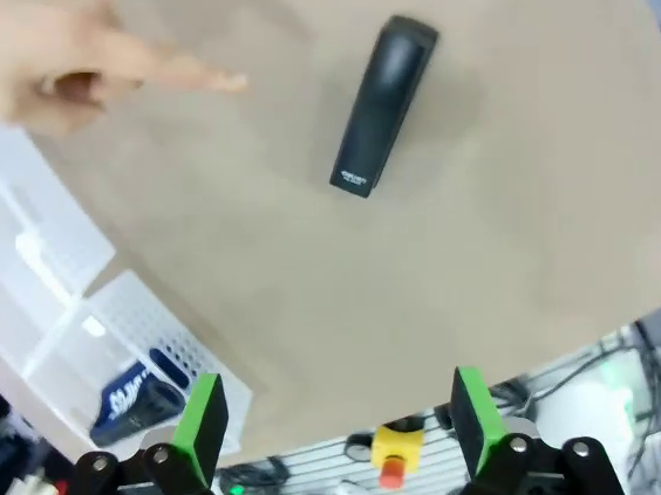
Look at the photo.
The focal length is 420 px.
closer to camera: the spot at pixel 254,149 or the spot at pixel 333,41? spot at pixel 333,41
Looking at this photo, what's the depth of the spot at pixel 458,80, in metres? 0.257
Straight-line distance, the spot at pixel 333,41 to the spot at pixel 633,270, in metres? 0.290
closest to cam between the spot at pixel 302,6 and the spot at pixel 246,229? spot at pixel 302,6
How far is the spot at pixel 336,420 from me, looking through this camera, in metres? 0.447
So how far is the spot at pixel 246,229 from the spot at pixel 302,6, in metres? 0.183
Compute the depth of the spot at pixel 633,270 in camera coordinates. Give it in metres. 0.284
